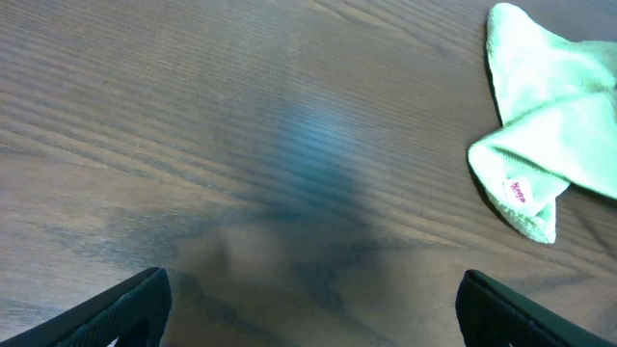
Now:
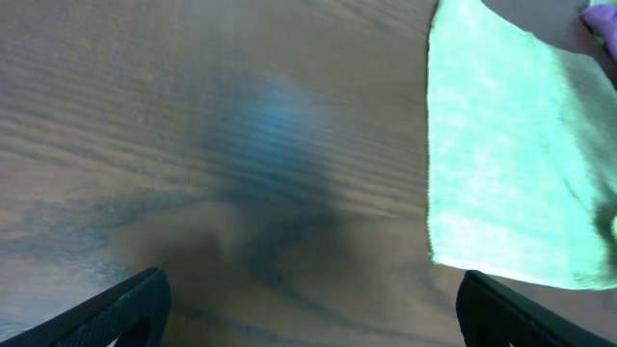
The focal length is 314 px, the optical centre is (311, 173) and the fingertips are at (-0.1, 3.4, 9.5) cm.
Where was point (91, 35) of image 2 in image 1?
[172, 58]
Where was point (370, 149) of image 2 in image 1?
[431, 174]
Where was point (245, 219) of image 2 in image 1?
[304, 238]
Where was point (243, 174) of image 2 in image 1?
[304, 194]
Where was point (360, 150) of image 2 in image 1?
[420, 175]
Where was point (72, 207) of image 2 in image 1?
[148, 217]
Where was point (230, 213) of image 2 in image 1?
[290, 231]
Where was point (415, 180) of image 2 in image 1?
[478, 209]
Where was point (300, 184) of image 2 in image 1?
[360, 206]
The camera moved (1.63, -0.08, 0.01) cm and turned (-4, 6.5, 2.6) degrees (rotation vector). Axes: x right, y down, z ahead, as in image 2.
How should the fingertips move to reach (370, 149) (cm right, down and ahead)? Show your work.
Same point in image 1: (431, 174)
Lens distortion: small
Without the rotation = (431, 174) rotated by (4, -6.5, -2.6) degrees = (391, 148)
Parallax in x = 391 - 370 = 21 px
Pixels from centre = 391 - 311 = 80 px
Depth = (focal length × move right - pixels from centre × move ahead) / parallax = (314 × 1.63 - 80 × 0.01) / 21 = (511.82 - 0.8) / 21 = 511.02 / 21 = 24.3 cm
Right of the camera = (x - centre x) × depth / focal length = (370 - 311) × 24.3 / 314 = 4.6 cm
Down from the camera = (y - centre y) × depth / focal length = (149 - 173) × 24.3 / 314 = -1.9 cm
From the fingertips = (right, down, depth) - fingertips = (4.6, -1.9, 24.3) - (-0.1, 3.4, 9.5) = (4.7, -5.3, 14.8) cm
Is that point where the fingertips would close? no
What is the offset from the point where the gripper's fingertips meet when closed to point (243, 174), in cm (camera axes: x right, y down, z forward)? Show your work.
Same point in image 1: (304, 194)
Lens distortion: small
Without the rotation = (304, 194) rotated by (4, -6.5, -2.6) degrees = (269, 173)
Parallax in x = 269 - 243 = 26 px
Pixels from centre = 269 - 311 = -42 px
Depth = (focal length × move right - pixels from centre × move ahead) / parallax = (314 × 1.63 - (-42) × 0.01) / 26 = (511.82 - (-0.42)) / 26 = 512.24 / 26 = 19.7 cm
Right of the camera = (x - centre x) × depth / focal length = (243 - 311) × 19.7 / 314 = -4.3 cm
Down from the camera = (y - centre y) × depth / focal length = (174 - 173) × 19.7 / 314 = 0.1 cm
From the fingertips = (right, down, depth) - fingertips = (-4.3, 0.1, 19.7) - (-0.1, 3.4, 9.5) = (-4.2, -3.3, 10.2) cm
Is that point where the fingertips would close? no
